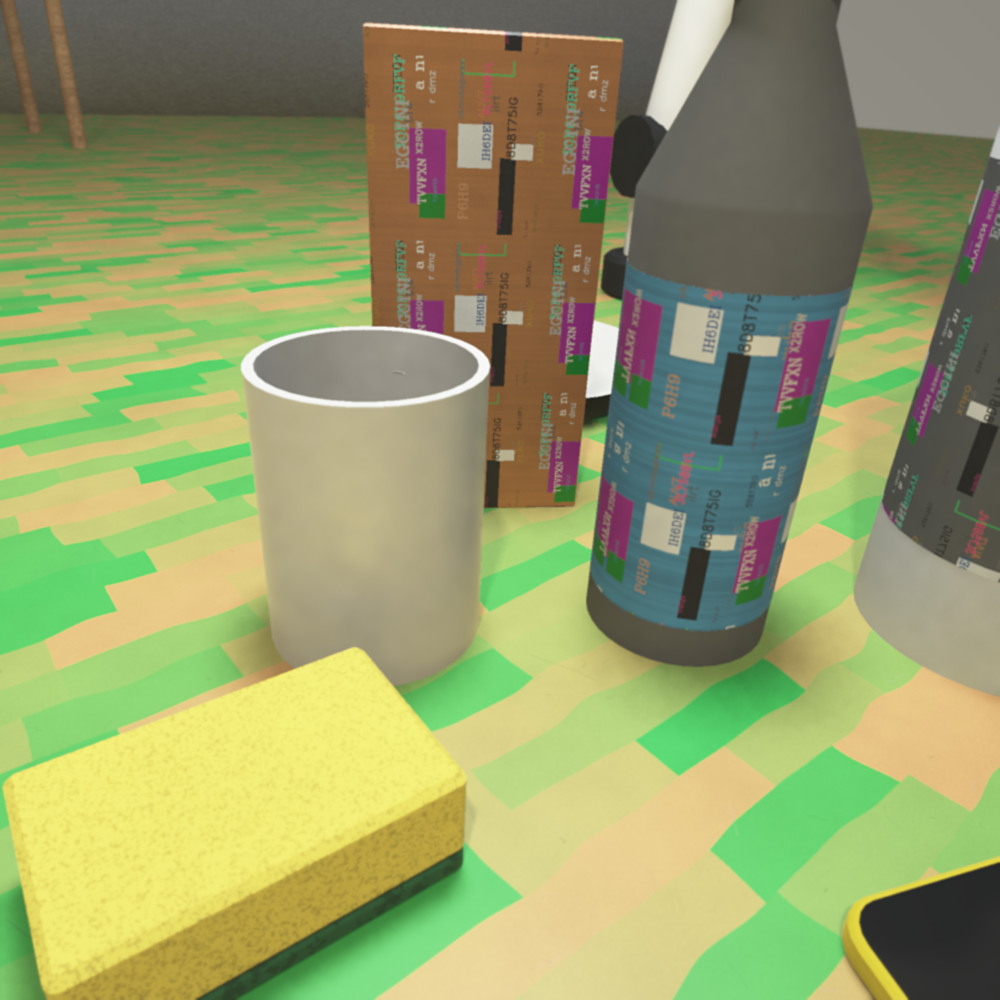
camera range to the mug located at (370, 493): 0.212 metres
nearest to cam (the box located at (496, 223)|the surface at (234, 749)): the surface at (234, 749)
the surface at (959, 407) vs the sponge located at (233, 836) nearer: the sponge located at (233, 836)
point-to-point distance the surface at (672, 533)–the box located at (496, 223): 0.135 metres
more distant of the surface at (514, 334) / the surface at (405, 356): the surface at (514, 334)
the surface at (639, 229) depth value: 0.218 metres
camera-to-surface at (672, 533) distance: 0.239 metres
